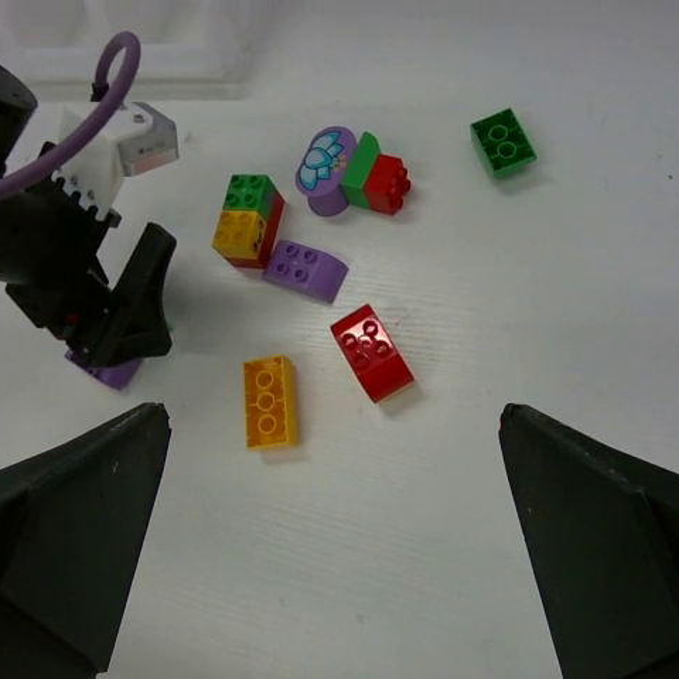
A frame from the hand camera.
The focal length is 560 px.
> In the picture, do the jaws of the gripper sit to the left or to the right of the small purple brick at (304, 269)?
Right
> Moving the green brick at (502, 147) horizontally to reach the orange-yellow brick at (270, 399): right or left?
Left
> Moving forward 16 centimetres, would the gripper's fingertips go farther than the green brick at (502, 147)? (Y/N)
N
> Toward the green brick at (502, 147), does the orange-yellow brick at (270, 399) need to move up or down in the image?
Up
